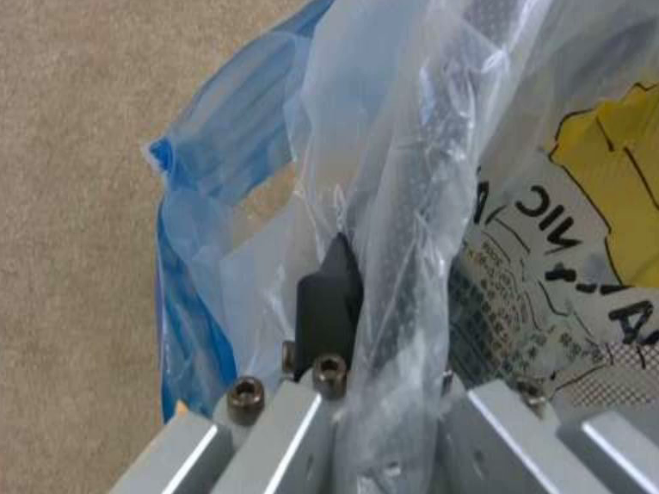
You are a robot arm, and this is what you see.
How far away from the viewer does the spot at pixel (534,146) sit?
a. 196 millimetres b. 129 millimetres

a

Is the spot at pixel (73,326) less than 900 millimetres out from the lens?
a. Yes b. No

a

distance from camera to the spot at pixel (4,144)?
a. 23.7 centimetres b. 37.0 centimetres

b

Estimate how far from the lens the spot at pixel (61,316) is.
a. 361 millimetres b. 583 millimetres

a

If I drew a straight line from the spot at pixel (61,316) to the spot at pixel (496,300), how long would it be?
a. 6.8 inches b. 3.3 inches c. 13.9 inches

c

